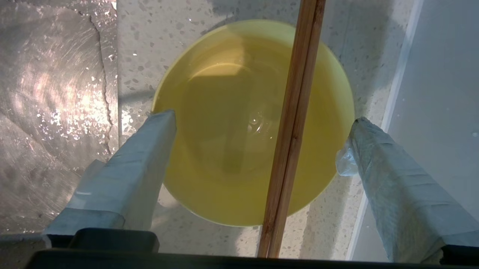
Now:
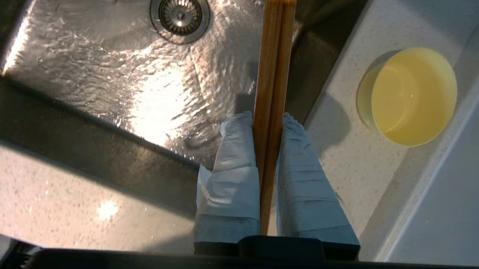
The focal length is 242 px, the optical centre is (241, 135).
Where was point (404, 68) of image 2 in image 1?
[245, 68]
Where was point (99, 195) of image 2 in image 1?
out of view
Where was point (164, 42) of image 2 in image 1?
out of view
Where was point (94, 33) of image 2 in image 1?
out of view
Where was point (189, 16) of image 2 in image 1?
out of view
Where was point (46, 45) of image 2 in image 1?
out of view
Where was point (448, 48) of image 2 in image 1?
out of view
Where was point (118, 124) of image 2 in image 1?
out of view
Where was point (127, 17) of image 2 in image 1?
out of view
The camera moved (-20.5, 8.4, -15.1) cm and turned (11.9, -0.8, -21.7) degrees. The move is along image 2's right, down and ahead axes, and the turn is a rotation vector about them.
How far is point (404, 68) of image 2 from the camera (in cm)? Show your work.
Match in image 1: (245, 68)
Lens distortion: small
With the camera's turn undone = (245, 68) rotated by (-11.9, 0.8, 21.7) degrees = (263, 125)
Disparity in x = 263 − 404 = -141 px
Pixels from centre = 263 − 241 = 22 px
Depth = (focal length × move right − pixels from centre × move ahead) ÷ disparity = (242 × (-20.5) − 22 × (-15.1)) ÷ (-141) = (-4961 − (-332.2)) ÷ (-141) = -4628.8 ÷ (-141) = 32.8 cm
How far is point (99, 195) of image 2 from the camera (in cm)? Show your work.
Match in image 1: out of view, so can't triangulate
Depth ≈ 29.6 cm
